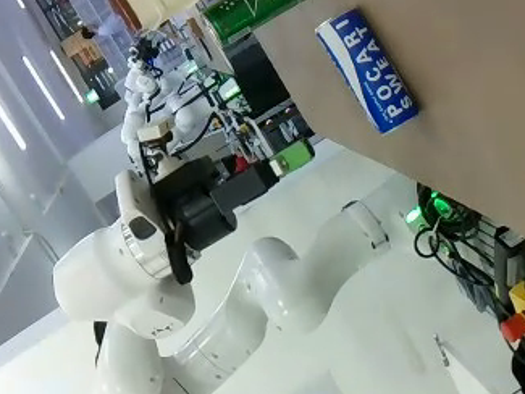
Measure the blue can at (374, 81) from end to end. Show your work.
True size ≈ 12.9 cm
Edge pixels: (336, 19), (400, 123)
Size in the image = √((400 - 336)² + (123 - 19)²) = 122 px
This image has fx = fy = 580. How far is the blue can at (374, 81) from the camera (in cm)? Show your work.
Depth = focal length · true size / size in the image = 580 · 12.9 / 122 = 61.3 cm
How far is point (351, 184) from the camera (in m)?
1.975
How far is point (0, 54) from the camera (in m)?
5.289
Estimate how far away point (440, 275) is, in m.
2.230
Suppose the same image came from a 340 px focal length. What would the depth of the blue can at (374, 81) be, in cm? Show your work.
Depth = focal length · true size / size in the image = 340 · 12.9 / 122 = 36.0 cm
